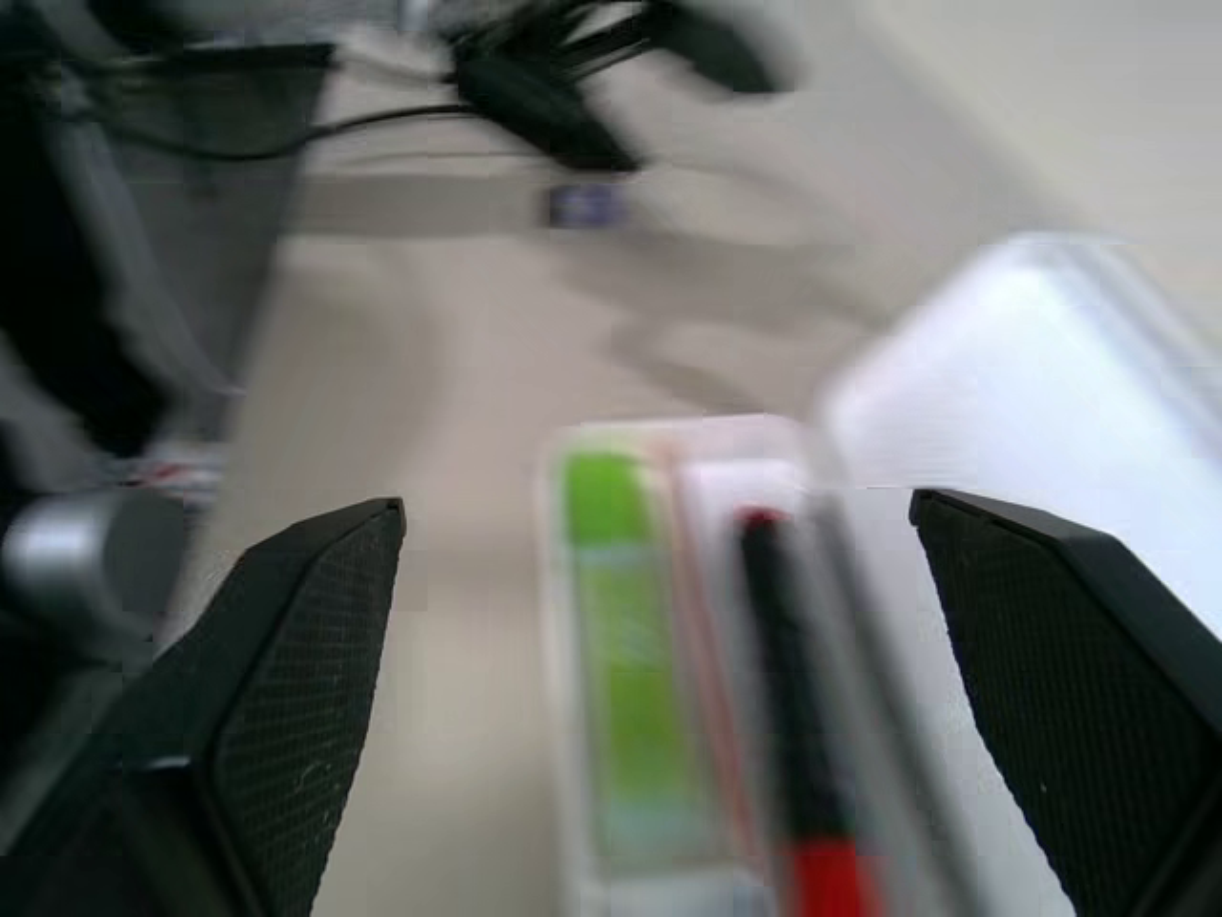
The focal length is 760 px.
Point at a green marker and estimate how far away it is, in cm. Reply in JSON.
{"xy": [655, 820], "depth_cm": 18.6}
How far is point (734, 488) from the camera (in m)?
0.250
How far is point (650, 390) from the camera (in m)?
0.282
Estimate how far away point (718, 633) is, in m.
0.218
